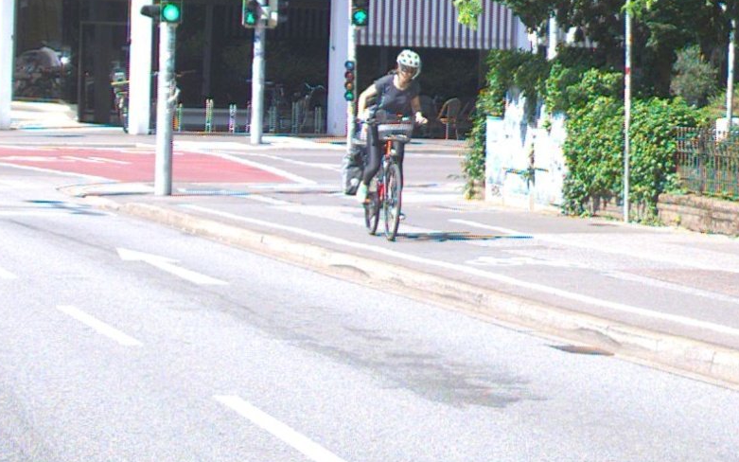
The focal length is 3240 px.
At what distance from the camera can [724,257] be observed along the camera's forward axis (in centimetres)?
2743

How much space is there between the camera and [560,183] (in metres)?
38.6

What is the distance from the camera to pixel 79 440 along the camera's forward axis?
13.8m

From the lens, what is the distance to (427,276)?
25185mm

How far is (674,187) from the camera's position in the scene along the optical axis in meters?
33.8

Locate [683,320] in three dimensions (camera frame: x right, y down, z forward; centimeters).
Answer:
(196, 56, 2022)

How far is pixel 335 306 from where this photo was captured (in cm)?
2292

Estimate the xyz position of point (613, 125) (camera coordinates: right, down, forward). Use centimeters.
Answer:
(271, -116, 3599)

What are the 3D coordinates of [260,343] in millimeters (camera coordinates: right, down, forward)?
(-633, 653, 19069)

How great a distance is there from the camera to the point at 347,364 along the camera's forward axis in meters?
17.9

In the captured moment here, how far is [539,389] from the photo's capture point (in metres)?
16.9

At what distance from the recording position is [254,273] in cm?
2628
